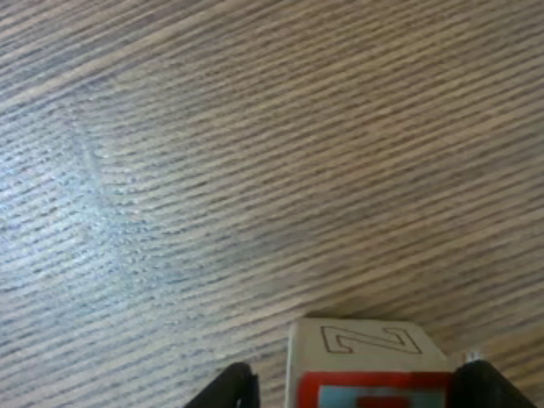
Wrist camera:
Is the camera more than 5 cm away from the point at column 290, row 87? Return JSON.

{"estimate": true}

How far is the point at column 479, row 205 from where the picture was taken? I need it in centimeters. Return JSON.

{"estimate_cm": 11.7}

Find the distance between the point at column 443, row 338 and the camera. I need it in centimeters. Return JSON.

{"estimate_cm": 12.1}

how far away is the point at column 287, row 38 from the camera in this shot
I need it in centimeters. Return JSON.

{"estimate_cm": 12.2}

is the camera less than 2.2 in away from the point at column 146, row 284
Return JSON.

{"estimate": false}

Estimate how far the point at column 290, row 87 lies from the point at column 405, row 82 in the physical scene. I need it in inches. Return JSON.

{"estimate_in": 1.0}

